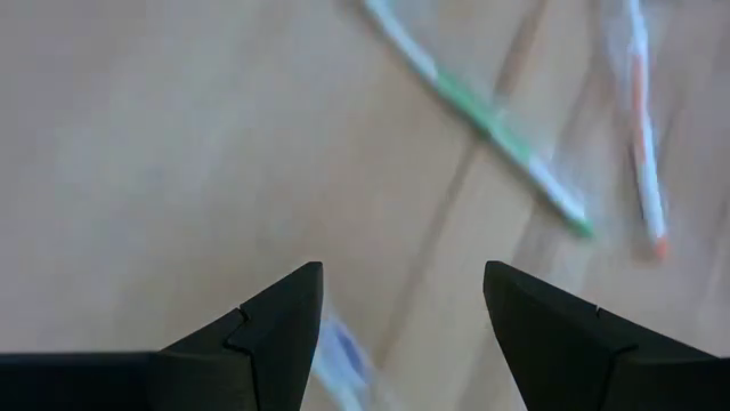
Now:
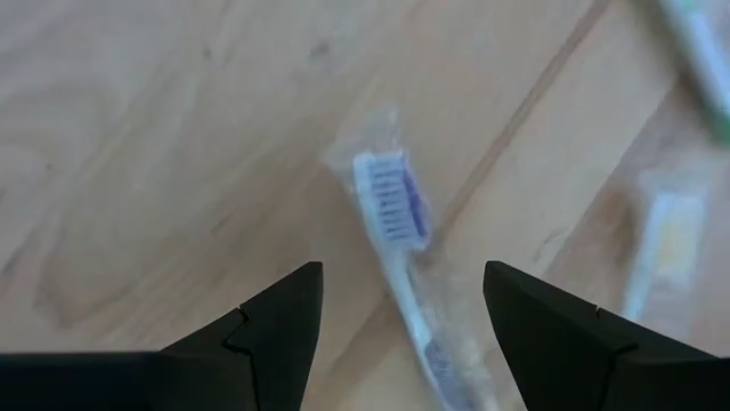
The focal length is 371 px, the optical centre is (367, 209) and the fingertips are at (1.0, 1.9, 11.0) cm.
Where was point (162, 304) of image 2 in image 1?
out of view
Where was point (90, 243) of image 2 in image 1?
out of view
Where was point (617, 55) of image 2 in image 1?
[488, 195]
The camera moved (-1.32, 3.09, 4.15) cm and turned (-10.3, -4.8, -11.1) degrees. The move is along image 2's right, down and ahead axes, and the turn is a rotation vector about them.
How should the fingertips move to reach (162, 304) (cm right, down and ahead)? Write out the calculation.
Match in image 1: out of view, so can't triangulate
Depth by eye ≈ 10.5 cm
Right of the camera = (x - centre x) · depth / focal length = (162 - 367) · 10.5 / 371 = -5.8 cm
Down from the camera = (y - centre y) · depth / focal length = (304 - 209) · 10.5 / 371 = 2.7 cm
From the fingertips = (right, down, depth) - fingertips = (-5.8, 2.7, 10.5) - (1.0, 1.9, 11.0) = (-6.8, 0.8, -0.5) cm
Would the fingertips close on that exact spot? no
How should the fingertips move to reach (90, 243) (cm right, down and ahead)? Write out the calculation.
Match in image 1: out of view, so can't triangulate
Depth by eye ≈ 9.9 cm
Right of the camera = (x - centre x) · depth / focal length = (90 - 367) · 9.9 / 371 = -7.4 cm
Down from the camera = (y - centre y) · depth / focal length = (243 - 209) · 9.9 / 371 = 0.9 cm
From the fingertips = (right, down, depth) - fingertips = (-7.4, 0.9, 9.9) - (1.0, 1.9, 11.0) = (-8.4, -1.0, -1.1) cm
Would the fingertips close on that exact spot? no
